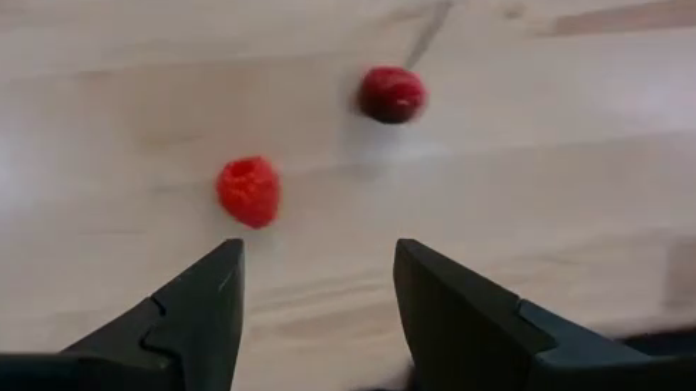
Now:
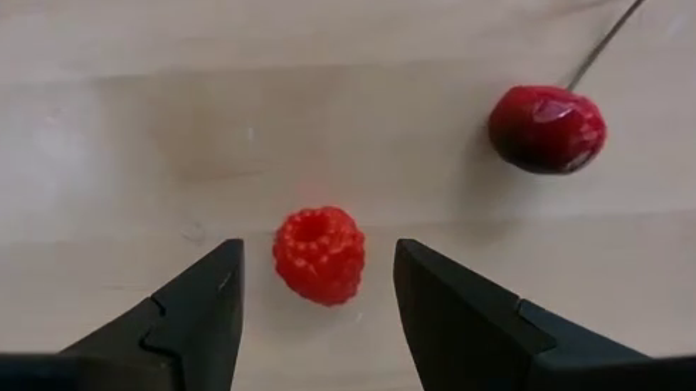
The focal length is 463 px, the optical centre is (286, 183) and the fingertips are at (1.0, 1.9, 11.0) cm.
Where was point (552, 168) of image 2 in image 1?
[401, 121]
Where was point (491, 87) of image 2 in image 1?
[354, 70]
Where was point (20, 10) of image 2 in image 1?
[21, 24]
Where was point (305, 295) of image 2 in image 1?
[238, 219]
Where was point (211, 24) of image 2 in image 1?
[163, 31]
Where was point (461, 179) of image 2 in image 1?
[342, 133]
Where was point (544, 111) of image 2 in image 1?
[389, 83]
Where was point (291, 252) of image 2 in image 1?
[227, 185]
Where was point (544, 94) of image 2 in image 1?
[391, 72]
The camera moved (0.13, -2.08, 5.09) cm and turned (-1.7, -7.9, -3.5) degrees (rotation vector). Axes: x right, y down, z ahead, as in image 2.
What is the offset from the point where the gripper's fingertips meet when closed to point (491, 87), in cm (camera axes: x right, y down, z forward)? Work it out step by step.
Match in image 1: (354, 70)
Lens distortion: small
Without the rotation = (354, 70) rotated by (1.7, 7.9, 3.5) degrees = (429, 58)
Disparity in x = 429 − 491 = -62 px
Pixels from centre = 429 − 286 = 143 px
Depth = (focal length × move right − pixels from centre × move ahead) ÷ disparity = (463 × 0.13 − 143 × 5.09) ÷ (-62) = (60.19 − 727.87) ÷ (-62) = -667.68 ÷ (-62) = 10.8 cm
Right of the camera = (x − centre x) × depth ÷ focal length = (491 − 286) × 10.8 ÷ 463 = 4.8 cm
Down from the camera = (y − centre y) × depth ÷ focal length = (87 − 183) × 10.8 ÷ 463 = -2.2 cm
Offset = (right, down, depth) − fingertips = (4.8, -2.2, 10.8) − (1.0, 1.9, 11.0) = (3.8, -4.1, -0.2) cm
Would the fingertips close on that exact spot? no
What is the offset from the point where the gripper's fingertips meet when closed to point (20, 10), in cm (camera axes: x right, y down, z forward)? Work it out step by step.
Match in image 1: (21, 24)
Lens distortion: small
Without the rotation = (21, 24) rotated by (1.7, 7.9, 3.5) degrees = (107, 6)
Disparity in x = 107 − 20 = 87 px
Pixels from centre = 107 − 286 = -179 px
Depth = (focal length × move right − pixels from centre × move ahead) ÷ disparity = (463 × 0.13 − (-179) × 5.09) ÷ 87 = (60.19 − (-911.11)) ÷ 87 = 971.3 ÷ 87 = 11.2 cm
Right of the camera = (x − centre x) × depth ÷ focal length = (20 − 286) × 11.2 ÷ 463 = -6.4 cm
Down from the camera = (y − centre y) × depth ÷ focal length = (10 − 183) × 11.2 ÷ 463 = -4.2 cm
Offset = (right, down, depth) − fingertips = (-6.4, -4.2, 11.2) − (1.0, 1.9, 11.0) = (-7.4, -6.1, 0.2) cm
Would the fingertips close on that exact spot? no
